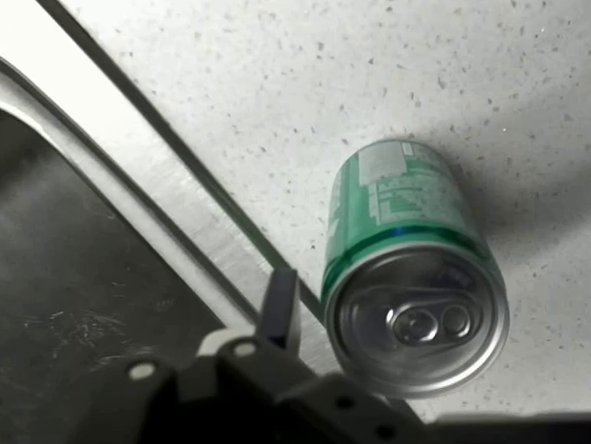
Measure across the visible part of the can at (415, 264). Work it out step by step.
True span ≈ 5.2 cm
Edge pixels: (321, 298), (484, 240)
Span in the image = √((484 - 321)² + (298 - 240)²) = 173 px
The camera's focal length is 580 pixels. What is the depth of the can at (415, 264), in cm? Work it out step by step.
Distance from the camera = focal length · true span / span in the image = 580 · 5.2 / 173 = 17.4 cm
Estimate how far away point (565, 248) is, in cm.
27.4
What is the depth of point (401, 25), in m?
0.23
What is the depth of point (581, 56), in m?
0.24
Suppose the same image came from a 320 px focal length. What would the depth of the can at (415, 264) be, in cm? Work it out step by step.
Distance from the camera = focal length · true span / span in the image = 320 · 5.2 / 173 = 9.6 cm
